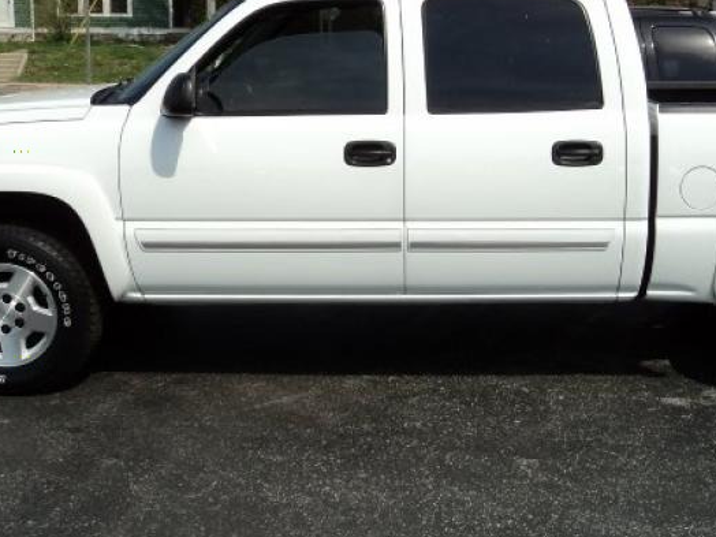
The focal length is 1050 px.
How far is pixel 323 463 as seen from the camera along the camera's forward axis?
13.9ft

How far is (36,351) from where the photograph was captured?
5.05 m

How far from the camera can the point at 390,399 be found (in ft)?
16.2

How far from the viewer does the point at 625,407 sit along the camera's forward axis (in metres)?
4.77

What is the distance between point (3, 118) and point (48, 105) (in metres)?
0.22

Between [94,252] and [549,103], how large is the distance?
7.21ft

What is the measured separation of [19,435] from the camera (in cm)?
466

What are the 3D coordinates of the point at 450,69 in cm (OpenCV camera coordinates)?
(41, -89, 461)

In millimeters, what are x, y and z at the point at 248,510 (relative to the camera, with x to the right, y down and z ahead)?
(-387, 860, 3876)

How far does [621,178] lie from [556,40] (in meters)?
0.69

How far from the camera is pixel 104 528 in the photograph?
3.78 metres

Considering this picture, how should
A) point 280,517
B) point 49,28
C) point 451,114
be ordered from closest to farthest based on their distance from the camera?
1. point 280,517
2. point 451,114
3. point 49,28

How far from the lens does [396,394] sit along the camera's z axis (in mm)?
5006

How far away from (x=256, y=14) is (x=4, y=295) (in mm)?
1755

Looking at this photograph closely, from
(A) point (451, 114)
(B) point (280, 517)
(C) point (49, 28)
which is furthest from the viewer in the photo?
(C) point (49, 28)

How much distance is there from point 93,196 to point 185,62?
0.72m

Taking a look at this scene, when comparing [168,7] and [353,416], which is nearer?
[353,416]

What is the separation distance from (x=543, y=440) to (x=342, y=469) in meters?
0.86

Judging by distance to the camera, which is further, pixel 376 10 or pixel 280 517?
pixel 376 10

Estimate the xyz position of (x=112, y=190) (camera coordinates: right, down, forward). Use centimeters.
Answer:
(-108, -35, 476)

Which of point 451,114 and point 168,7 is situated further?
point 168,7

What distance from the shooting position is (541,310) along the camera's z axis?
6.41 meters

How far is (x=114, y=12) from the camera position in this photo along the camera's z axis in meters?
40.6
